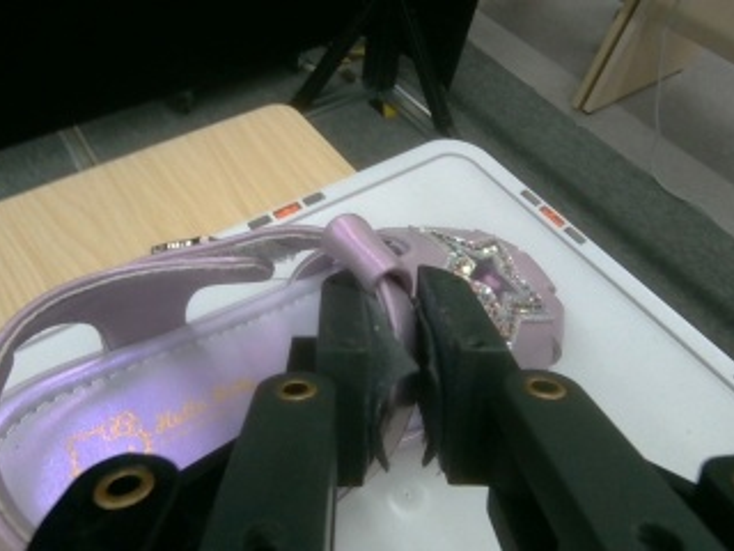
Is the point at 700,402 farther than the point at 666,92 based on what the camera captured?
No

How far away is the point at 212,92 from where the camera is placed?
1.474 metres

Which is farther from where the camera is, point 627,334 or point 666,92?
point 666,92

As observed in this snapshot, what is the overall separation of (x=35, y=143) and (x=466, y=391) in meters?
1.555

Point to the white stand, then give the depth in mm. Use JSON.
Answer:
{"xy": [647, 379], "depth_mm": 184}

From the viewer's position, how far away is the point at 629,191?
1456 millimetres

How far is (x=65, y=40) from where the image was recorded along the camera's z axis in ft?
3.227

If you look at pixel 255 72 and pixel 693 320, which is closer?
pixel 693 320

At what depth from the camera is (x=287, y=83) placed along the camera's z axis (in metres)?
1.532

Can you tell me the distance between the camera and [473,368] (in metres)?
0.076

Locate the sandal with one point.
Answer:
[205, 370]

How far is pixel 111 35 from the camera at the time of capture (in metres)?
1.034

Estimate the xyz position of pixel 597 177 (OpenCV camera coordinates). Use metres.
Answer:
(0.667, -0.283, 1.477)

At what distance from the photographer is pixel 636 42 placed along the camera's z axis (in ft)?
4.954

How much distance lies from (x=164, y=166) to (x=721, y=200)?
5.135 ft

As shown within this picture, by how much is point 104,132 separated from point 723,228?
1.719 metres

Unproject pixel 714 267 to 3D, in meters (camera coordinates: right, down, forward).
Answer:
(0.898, -0.020, 1.327)

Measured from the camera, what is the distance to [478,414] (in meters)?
0.077

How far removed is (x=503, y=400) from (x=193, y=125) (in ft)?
4.878
